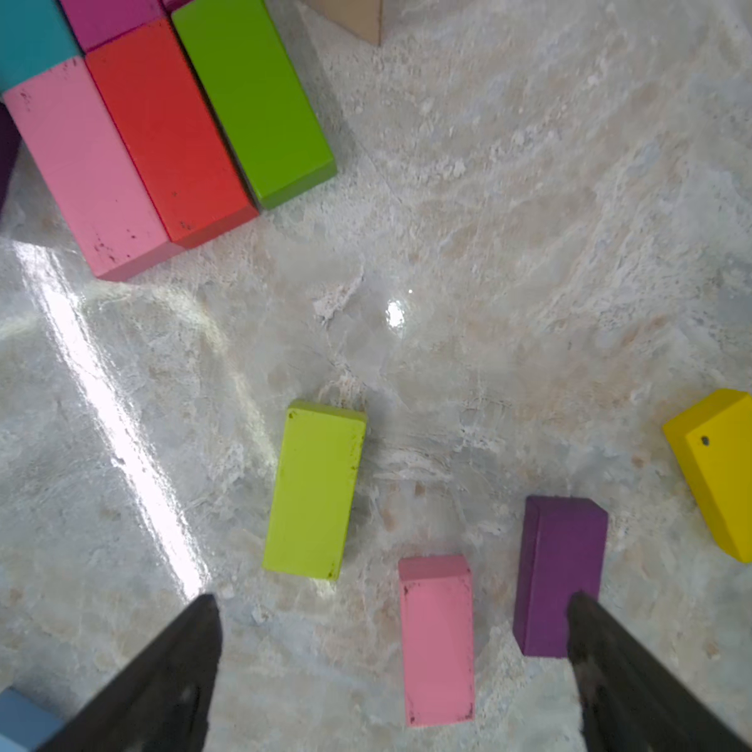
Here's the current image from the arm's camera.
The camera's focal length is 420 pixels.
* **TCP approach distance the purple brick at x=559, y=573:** 57 mm
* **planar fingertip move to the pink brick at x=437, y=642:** right by 14 mm / down by 77 mm
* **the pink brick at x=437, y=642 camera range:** 169 mm
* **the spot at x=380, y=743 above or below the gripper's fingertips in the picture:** below
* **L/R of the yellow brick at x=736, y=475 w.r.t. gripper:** right
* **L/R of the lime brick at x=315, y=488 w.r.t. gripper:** left
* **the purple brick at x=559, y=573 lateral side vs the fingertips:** right
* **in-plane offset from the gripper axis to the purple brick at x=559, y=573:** right by 63 mm / down by 55 mm
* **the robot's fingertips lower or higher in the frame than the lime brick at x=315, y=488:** lower
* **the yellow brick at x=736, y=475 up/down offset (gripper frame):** down by 22 mm
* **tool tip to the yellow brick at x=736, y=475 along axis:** 74 mm
